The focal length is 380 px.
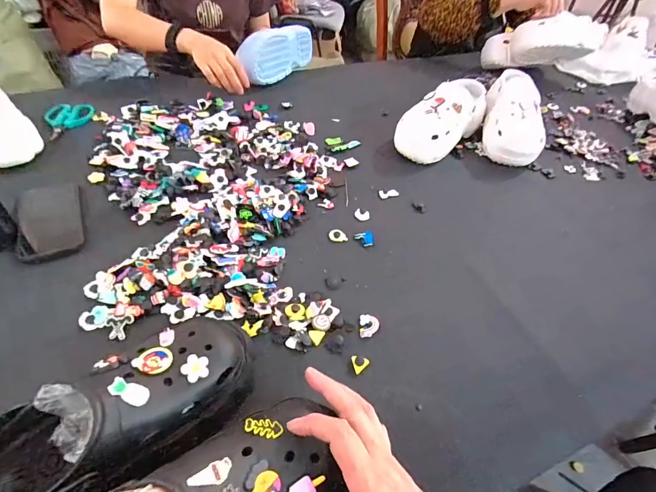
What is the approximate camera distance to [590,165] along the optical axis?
0.743 metres

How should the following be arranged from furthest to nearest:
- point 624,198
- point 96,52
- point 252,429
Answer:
1. point 96,52
2. point 624,198
3. point 252,429

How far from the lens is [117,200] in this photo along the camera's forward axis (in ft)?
1.975

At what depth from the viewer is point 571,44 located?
0.924 meters

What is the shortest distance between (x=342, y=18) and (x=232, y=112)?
71.41 inches

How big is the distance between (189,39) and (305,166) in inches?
14.46

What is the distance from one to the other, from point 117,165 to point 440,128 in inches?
22.40

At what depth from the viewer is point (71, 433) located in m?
0.315

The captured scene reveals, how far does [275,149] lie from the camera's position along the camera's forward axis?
27.73 inches

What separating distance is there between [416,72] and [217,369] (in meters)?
1.054

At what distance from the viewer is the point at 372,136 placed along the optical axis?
0.794 meters

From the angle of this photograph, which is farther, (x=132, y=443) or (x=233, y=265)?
(x=233, y=265)

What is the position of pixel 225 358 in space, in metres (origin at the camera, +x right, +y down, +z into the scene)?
(-0.098, 0.108, 0.365)

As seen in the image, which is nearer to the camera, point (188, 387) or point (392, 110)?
point (188, 387)

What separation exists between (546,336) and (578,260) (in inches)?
18.89

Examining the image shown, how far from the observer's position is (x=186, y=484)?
0.843 ft

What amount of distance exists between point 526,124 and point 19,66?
2177mm

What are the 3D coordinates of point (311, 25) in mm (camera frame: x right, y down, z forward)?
(-87, -1218, 2074)

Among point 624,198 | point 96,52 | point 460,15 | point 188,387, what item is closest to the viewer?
point 188,387

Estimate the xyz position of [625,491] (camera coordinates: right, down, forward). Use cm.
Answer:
(58.2, 47.8, 71.6)

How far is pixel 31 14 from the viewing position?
6.037ft

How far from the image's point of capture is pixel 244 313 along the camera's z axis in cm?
46.8

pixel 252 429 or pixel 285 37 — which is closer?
pixel 252 429
